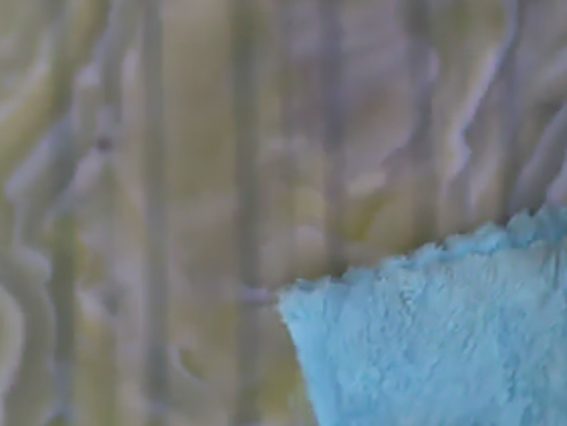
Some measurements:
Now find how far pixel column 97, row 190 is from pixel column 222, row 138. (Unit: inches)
2.3 in

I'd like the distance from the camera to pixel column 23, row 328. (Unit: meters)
0.414 m

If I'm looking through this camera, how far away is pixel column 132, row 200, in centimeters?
41.3 cm

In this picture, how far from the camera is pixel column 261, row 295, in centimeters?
40.8 cm

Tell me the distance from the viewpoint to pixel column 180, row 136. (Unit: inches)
16.2 in

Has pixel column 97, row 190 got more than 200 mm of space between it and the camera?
yep

